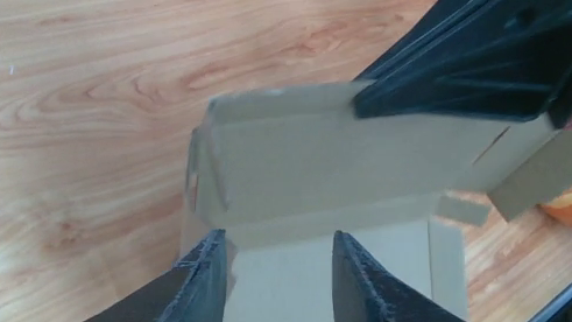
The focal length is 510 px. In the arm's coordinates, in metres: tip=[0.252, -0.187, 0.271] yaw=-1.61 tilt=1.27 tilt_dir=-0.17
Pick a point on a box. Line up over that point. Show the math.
Box: at (303, 172)
Going straight down, the gripper lands at: (138, 317)
Offset right in the picture ≈ 0.055 m
Offset up in the picture ≈ 0.064 m
Picture right, in the arm's axes = (cos(yaw), sin(yaw)) = (cos(-1.61), sin(-1.61)) = (-0.039, -0.999)
Picture up, in the arm's axes = (-sin(yaw), cos(yaw)) = (0.999, -0.039)
Move = offset right * picture right + offset up * picture up = 0.055 * (-0.039, -0.999) + 0.064 * (0.999, -0.039) = (0.062, -0.057) m
New position = tip + move = (0.252, -0.187) + (0.062, -0.057) = (0.314, -0.244) m
Length of the move = sqrt(0.062^2 + (-0.057)^2) = 0.084 m
Lined up before moving (within 0.02 m)? 0.084 >= 0.02, so no
